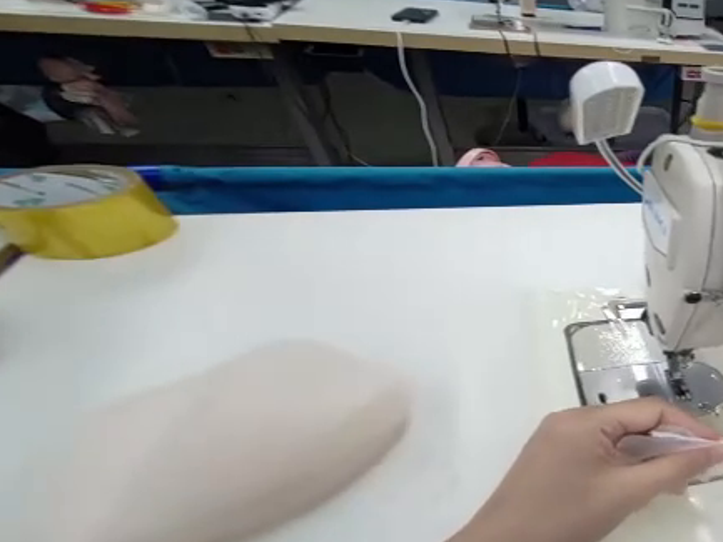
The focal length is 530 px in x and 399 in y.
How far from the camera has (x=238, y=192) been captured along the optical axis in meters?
0.774

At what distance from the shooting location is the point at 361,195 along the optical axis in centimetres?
73.7

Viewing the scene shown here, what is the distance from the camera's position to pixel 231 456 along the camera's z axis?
333mm

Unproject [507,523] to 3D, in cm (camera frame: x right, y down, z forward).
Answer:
(4.3, 12.8, 20.7)

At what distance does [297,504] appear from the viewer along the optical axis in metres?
0.312

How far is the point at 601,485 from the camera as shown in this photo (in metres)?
0.201

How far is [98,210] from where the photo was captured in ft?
1.954

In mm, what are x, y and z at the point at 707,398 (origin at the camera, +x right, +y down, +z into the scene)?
(194, 108, 300)

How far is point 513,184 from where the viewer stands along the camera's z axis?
68.5 cm

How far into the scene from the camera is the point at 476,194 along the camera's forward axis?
0.693 meters

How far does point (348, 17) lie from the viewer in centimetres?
142.6

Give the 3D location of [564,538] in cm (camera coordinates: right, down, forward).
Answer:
(6.2, 13.8, 19.7)
